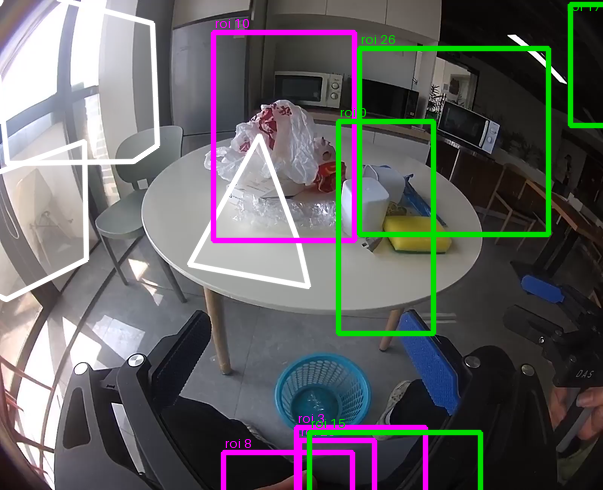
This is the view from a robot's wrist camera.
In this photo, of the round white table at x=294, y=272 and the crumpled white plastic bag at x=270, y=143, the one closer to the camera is the round white table.
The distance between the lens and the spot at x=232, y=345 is 88.8 cm.
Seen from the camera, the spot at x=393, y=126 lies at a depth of 120.9 cm.
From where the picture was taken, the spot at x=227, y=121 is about 117.8 cm away.
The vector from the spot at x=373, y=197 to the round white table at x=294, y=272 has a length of 13.3 cm.
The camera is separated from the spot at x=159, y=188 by 40.1 cm.
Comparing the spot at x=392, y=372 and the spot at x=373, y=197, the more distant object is the spot at x=392, y=372.
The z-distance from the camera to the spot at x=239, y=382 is 76.7 cm.
